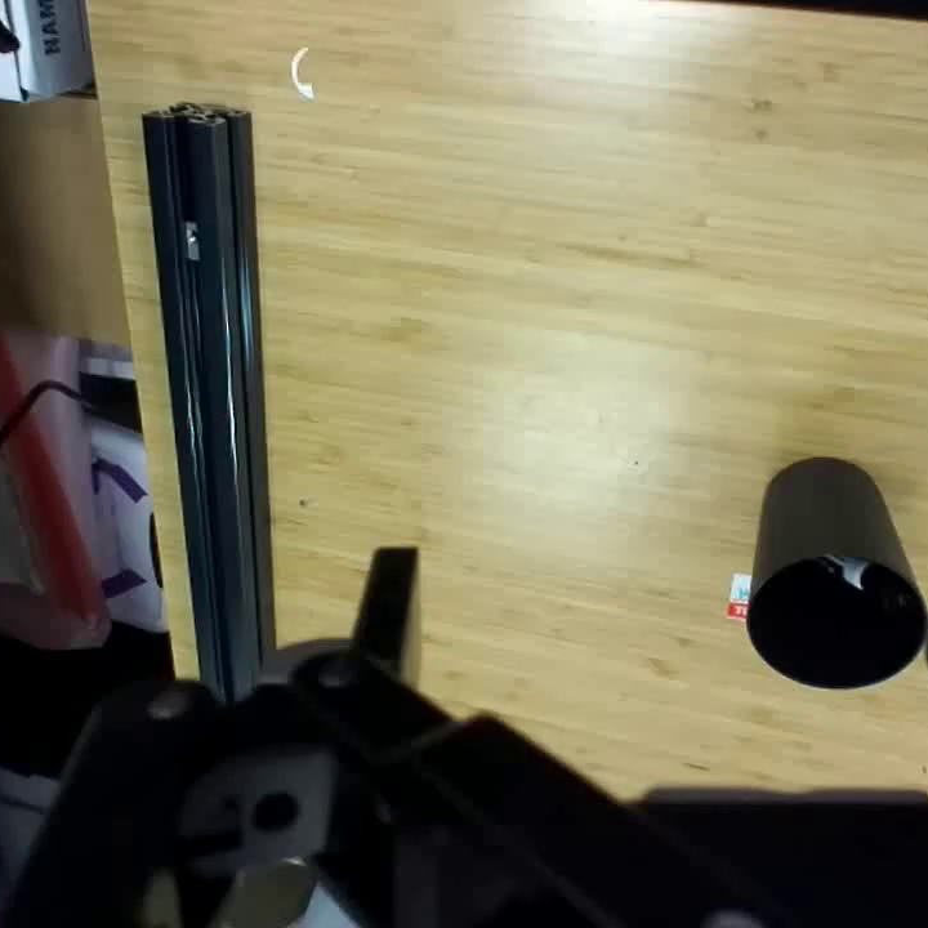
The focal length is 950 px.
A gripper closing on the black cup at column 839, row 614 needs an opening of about 9 centimetres.
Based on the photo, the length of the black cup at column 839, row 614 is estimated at 13 centimetres.
